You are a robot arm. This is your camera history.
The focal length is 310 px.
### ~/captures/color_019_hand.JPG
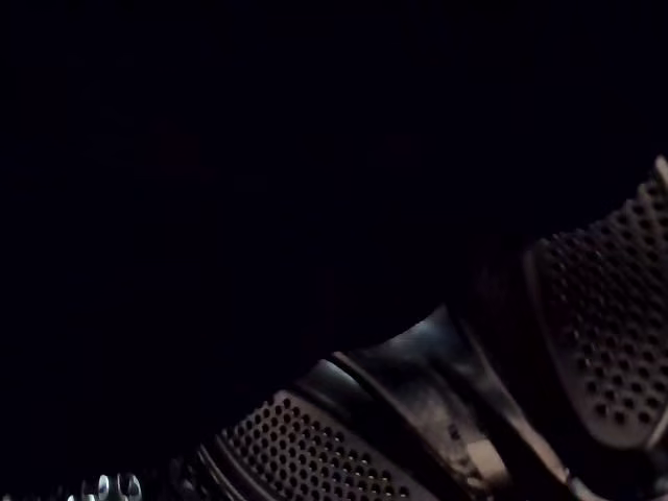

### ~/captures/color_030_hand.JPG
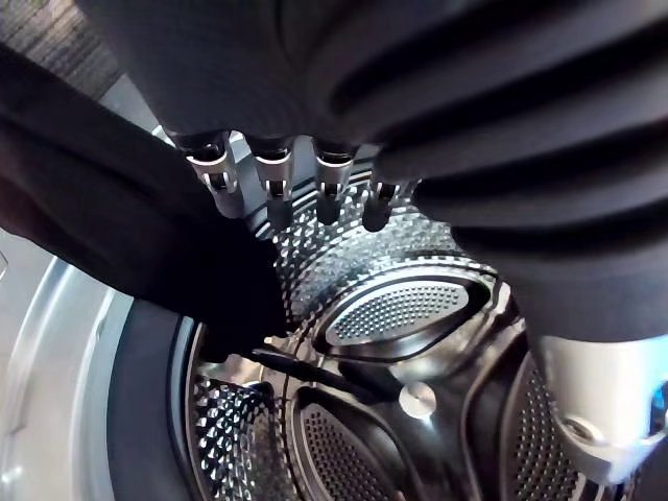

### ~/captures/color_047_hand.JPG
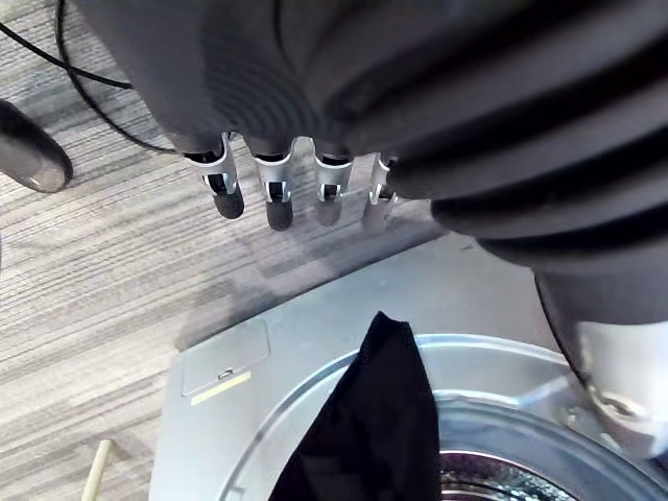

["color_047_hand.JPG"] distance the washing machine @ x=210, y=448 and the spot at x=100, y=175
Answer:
Approximately 15.0 in.
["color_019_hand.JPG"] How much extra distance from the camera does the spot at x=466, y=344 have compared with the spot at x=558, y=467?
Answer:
Approximately 1.6 in.
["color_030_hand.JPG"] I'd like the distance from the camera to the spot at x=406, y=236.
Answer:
Approximately 21.3 in.
